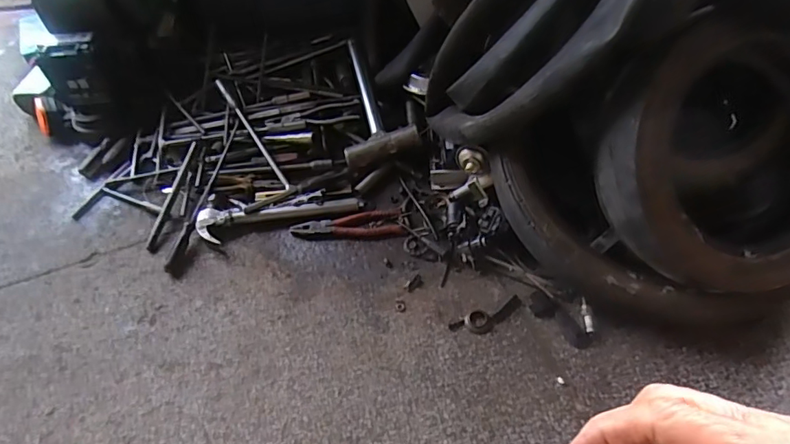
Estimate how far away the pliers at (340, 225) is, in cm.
88.8
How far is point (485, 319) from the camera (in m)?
0.755
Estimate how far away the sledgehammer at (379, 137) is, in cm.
102.9
